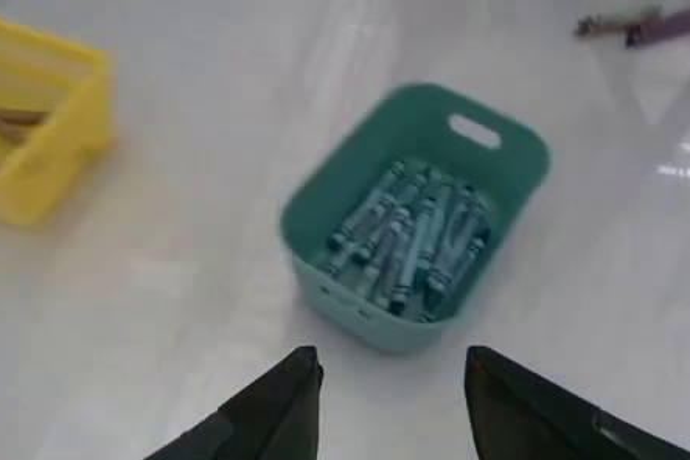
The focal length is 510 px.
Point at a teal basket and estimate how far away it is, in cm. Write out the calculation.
Pixel: (491, 153)
Endpoints: (328, 160), (488, 261)
Apparent size = √((488 − 328)² + (261 − 160)²) = 189 px
True size ≈ 11.4 cm
Depth = focal length × true size ÷ apparent size = 510 × 11.4 ÷ 189 = 30.8 cm
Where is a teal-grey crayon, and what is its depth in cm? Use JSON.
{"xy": [339, 235], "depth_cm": 30.4}
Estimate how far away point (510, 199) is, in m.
0.325
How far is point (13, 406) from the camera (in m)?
0.245
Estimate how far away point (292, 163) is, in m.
0.351
